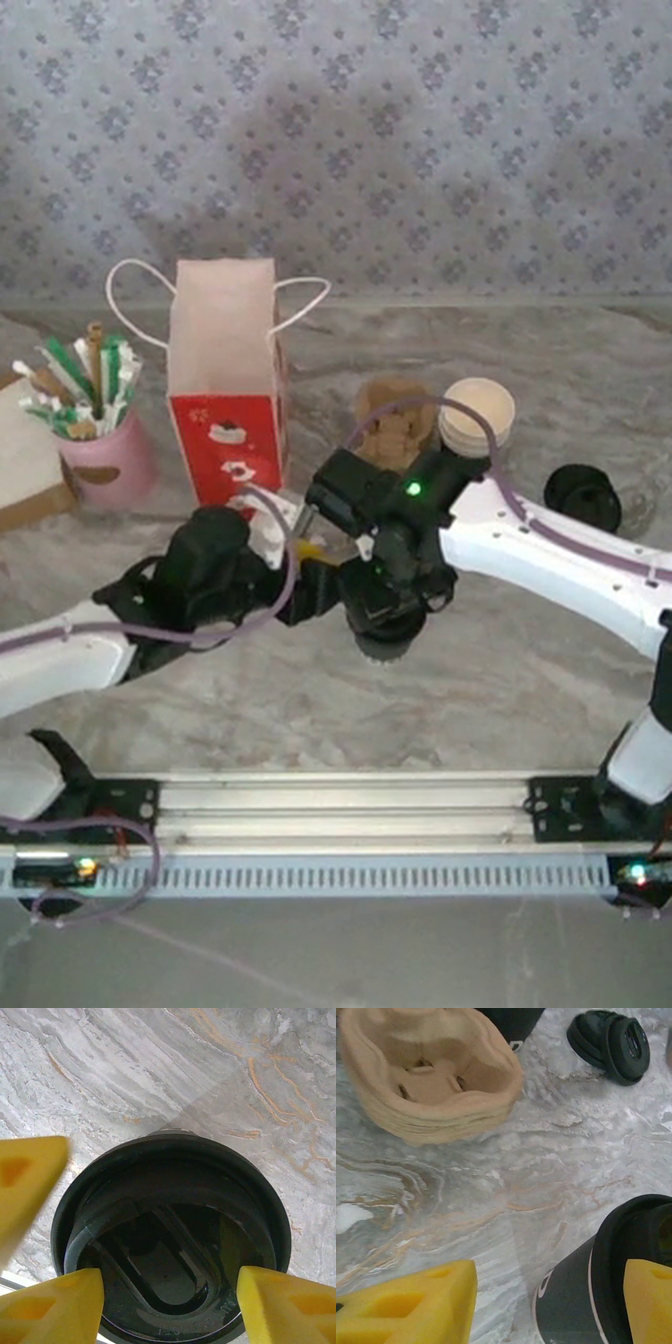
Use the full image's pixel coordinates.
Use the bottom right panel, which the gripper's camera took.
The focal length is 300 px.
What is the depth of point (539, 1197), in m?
0.253
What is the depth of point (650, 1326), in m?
0.071
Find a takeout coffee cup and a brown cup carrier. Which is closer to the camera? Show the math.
Takeout coffee cup: pixel (588, 1300), depth ~ 12.6 cm
Brown cup carrier: pixel (428, 1079), depth ~ 23.1 cm
Compare the depths: 12.6 < 23.1
Closer: takeout coffee cup
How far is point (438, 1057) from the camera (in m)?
0.239
